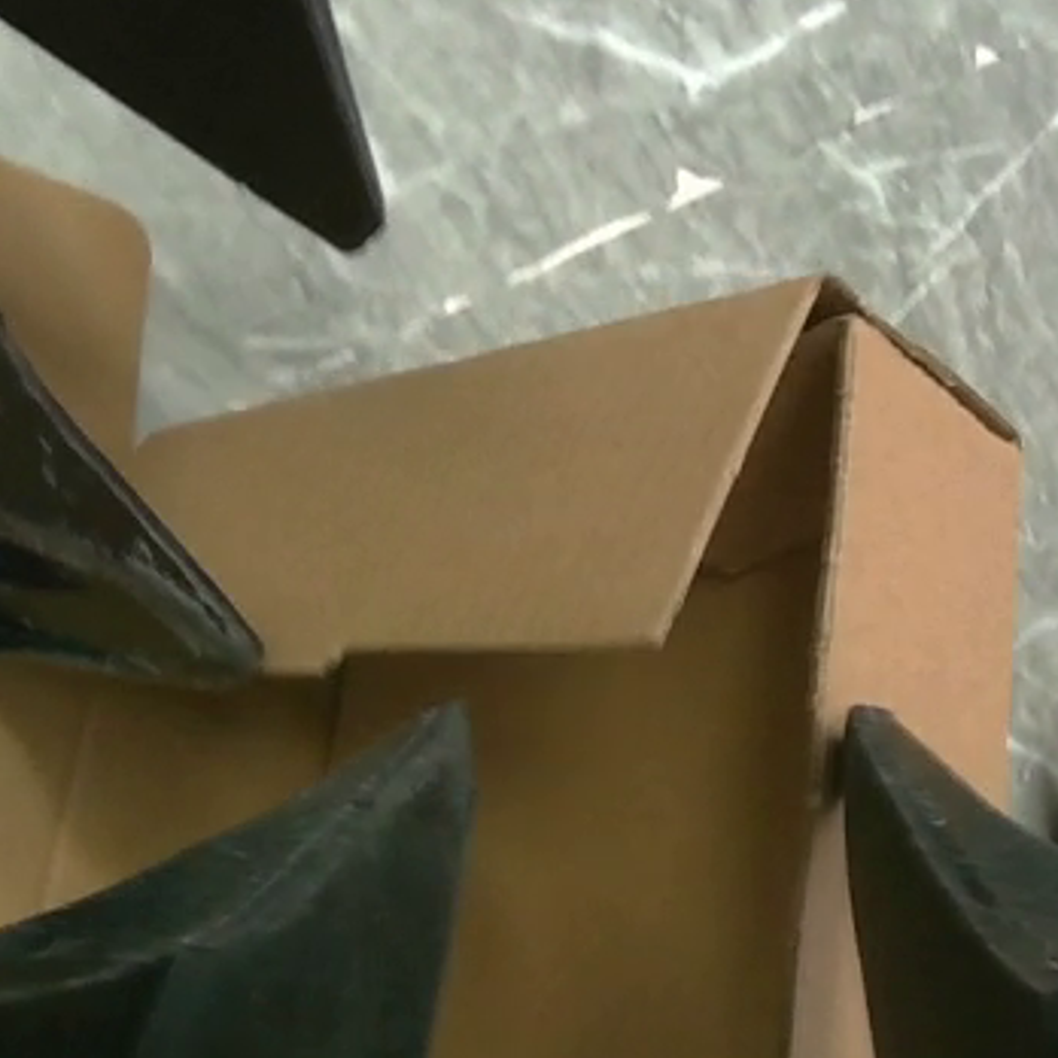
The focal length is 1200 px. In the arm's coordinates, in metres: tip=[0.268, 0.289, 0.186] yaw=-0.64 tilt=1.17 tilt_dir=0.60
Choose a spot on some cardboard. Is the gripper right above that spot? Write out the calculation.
Cardboard: pixel (694, 530)
Spot straight below the gripper: (256, 762)
Error right in the picture: about -0.005 m, ignoring height (the point only appears right of the landing spot because of the viewpoint)
Error up in the picture: about 0.023 m
Picture right, in the arm's axes = (cos(yaw), sin(yaw)) = (cos(-0.64), sin(-0.64)) = (0.802, -0.597)
Picture up, in the arm's axes = (-sin(yaw), cos(yaw)) = (0.597, 0.802)
Move = error right * picture right + error up * picture up = -0.005 * (0.802, -0.597) + 0.023 * (0.597, 0.802) = (0.010, 0.021) m
Goal = tip + move = (0.268, 0.289) + (0.010, 0.021) = (0.278, 0.310) m
Distance to move = sqrt(0.010^2 + 0.021^2) = 0.023 m
Lined up (within 0.02 m)? 0.023 >= 0.02, so no
